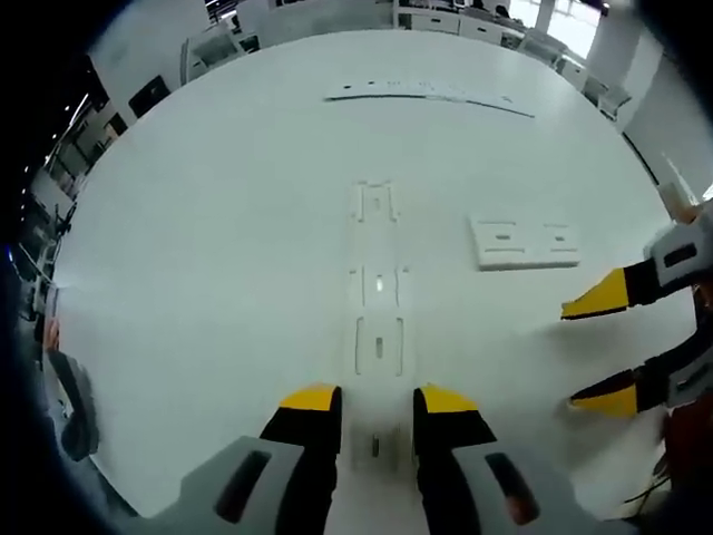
camera to point (544,234) longer than camera to point (401,366)? Return a boolean. True
Depth-wise, point (218,206) or point (218,318): which comes first? Point (218,318).
Given point (482,397) and point (280,196), return the one farther from the camera. Point (280,196).
Please compute the straight-line distance between point (401,366) and point (280,196). No need to be exact. 15 cm.
At what distance from the camera does point (372,366) appear? No need to be exact. 13 cm.
